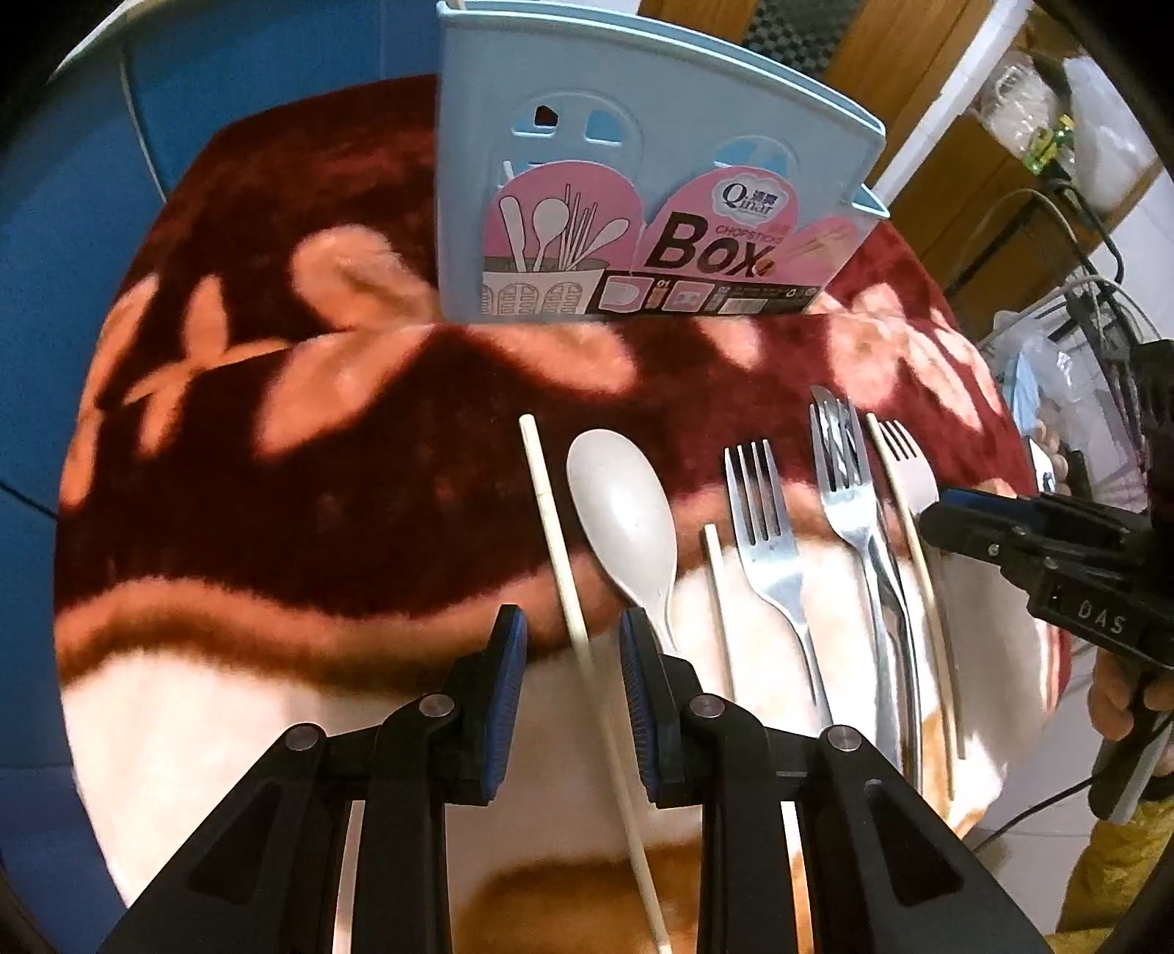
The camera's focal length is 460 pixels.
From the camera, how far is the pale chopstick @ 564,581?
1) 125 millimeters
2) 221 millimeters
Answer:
1
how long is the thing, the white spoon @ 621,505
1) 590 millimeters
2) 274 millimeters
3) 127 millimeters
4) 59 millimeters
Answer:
4
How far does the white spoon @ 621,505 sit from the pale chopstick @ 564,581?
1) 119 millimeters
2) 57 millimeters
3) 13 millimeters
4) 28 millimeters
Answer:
4
